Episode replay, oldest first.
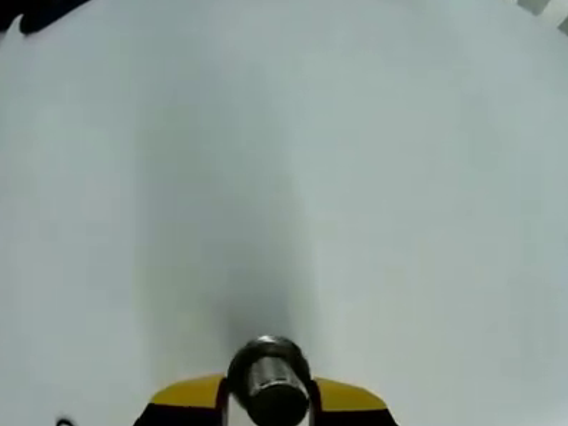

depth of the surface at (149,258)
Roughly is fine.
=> 0.15 metres
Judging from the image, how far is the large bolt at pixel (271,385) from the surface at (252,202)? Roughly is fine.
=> 0.10 metres
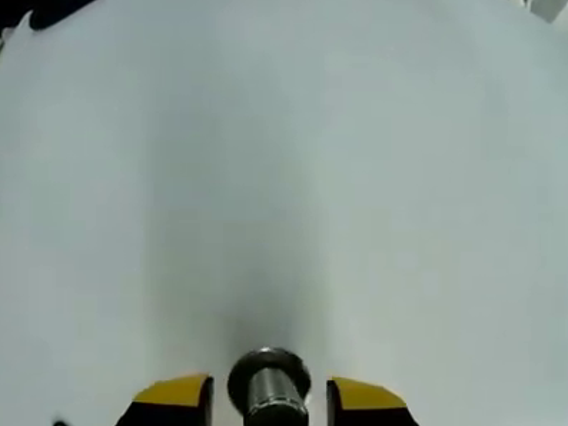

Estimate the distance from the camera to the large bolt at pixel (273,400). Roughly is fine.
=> 0.07 metres
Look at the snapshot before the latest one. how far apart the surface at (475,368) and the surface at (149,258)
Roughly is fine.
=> 0.20 metres
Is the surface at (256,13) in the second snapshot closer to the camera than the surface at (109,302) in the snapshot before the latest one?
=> no
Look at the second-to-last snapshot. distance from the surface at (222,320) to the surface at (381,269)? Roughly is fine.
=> 0.09 metres
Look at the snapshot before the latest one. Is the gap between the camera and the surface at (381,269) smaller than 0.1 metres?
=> no
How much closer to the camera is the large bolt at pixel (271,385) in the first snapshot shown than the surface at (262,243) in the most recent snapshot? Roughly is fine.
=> 0.08 metres
